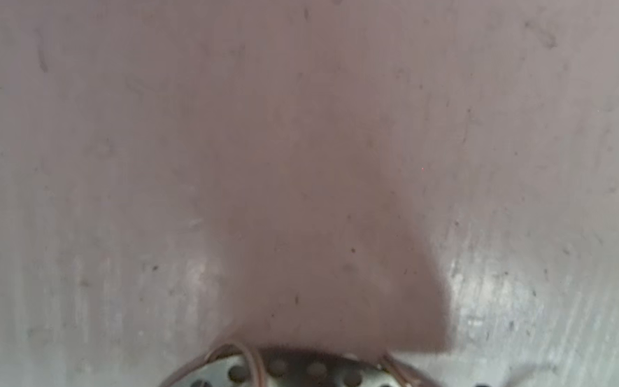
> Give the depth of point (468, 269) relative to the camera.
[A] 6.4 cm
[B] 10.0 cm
B
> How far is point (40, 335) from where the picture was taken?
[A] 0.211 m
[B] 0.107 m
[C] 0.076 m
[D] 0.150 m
B
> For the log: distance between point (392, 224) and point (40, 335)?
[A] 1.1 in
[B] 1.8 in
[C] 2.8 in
C
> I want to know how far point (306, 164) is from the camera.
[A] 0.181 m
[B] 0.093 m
B
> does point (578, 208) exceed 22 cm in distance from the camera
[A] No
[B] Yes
A
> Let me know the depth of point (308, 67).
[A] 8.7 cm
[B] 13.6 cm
A
